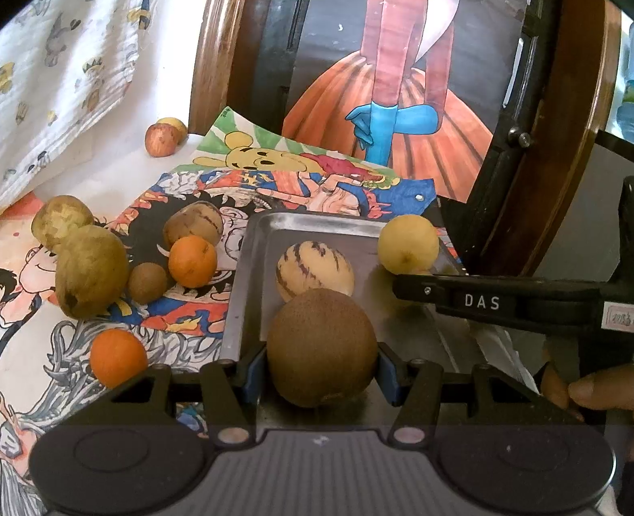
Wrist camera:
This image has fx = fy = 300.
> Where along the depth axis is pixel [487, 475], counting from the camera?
roughly 3.8 cm
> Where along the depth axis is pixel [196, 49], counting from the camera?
roughly 43.8 cm
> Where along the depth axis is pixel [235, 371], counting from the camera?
roughly 10.1 cm
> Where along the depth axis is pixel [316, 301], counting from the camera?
roughly 13.8 cm
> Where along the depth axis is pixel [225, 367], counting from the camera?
roughly 9.8 cm
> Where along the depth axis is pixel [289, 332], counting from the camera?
roughly 12.6 cm
